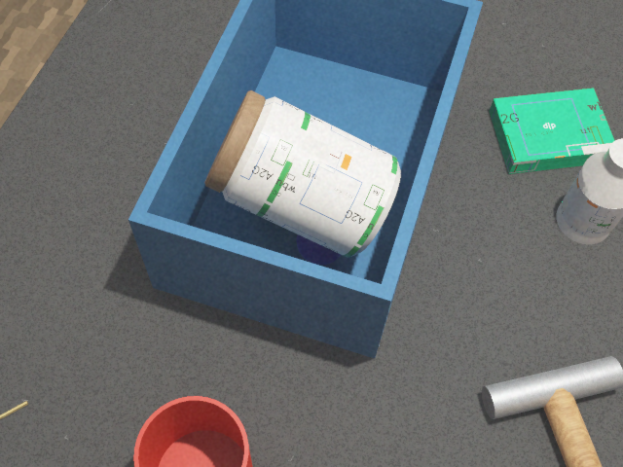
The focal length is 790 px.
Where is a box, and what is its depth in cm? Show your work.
Pixel: (550, 129)
Edge pixels: (496, 136), (608, 124)
Span in pixels = √((608 - 496)² + (136 - 124)²) = 113 px
Physical span ≈ 10.5 cm
Distance from the camera = focal length × physical span / span in pixels = 790 × 10.5 / 113 = 73.4 cm
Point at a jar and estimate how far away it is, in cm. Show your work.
Pixel: (305, 175)
Edge pixels: (226, 136), (387, 215)
Span in pixels = √((387 - 226)² + (215 - 136)²) = 179 px
Physical span ≈ 13.0 cm
Distance from the camera = focal length × physical span / span in pixels = 790 × 13.0 / 179 = 57.4 cm
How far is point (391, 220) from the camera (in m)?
0.719
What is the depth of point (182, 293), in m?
0.673
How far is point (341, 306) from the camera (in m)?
0.590
